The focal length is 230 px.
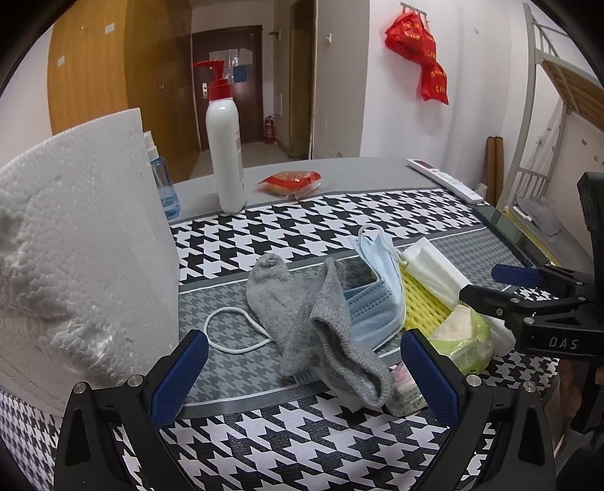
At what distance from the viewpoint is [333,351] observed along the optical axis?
0.103 m

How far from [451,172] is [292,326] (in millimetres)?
1972

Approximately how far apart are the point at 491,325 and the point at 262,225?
251 millimetres

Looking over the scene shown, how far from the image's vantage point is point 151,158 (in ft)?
0.754

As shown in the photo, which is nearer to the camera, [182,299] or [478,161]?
[182,299]

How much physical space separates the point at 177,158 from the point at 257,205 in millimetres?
2061

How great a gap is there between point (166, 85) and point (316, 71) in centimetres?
129.1

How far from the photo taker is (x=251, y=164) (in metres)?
2.533

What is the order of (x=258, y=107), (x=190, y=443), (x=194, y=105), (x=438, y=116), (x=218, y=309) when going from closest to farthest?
(x=190, y=443) → (x=218, y=309) → (x=438, y=116) → (x=194, y=105) → (x=258, y=107)

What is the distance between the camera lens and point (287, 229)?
26.4cm

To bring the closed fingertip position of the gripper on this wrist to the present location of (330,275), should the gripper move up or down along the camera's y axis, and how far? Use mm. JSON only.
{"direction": "up", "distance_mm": 28}

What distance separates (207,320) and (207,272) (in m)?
0.059

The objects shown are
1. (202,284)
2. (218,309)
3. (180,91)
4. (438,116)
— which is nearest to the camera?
(218,309)

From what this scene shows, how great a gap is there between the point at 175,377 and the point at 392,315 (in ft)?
0.432

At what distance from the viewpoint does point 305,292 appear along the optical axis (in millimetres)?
184

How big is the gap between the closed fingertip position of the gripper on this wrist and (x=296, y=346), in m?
0.015

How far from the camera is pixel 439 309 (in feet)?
0.549

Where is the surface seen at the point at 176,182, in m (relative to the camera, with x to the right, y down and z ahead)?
(-1.110, -0.698, 1.712)

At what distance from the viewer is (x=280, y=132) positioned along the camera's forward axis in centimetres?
284.9

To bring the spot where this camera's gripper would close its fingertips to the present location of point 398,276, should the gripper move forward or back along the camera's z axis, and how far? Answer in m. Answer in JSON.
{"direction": "forward", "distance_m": 0.034}

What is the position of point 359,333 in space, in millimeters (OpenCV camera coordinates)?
(39, 49, 153)

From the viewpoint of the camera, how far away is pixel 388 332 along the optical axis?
146 mm

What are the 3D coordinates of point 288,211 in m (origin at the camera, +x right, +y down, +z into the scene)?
(-0.019, -0.065, 0.291)

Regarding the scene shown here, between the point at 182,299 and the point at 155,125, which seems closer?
the point at 182,299

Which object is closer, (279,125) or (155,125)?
(155,125)

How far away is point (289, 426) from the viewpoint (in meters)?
0.117

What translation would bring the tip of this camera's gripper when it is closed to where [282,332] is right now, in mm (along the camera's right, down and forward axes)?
(-15, 14, 26)
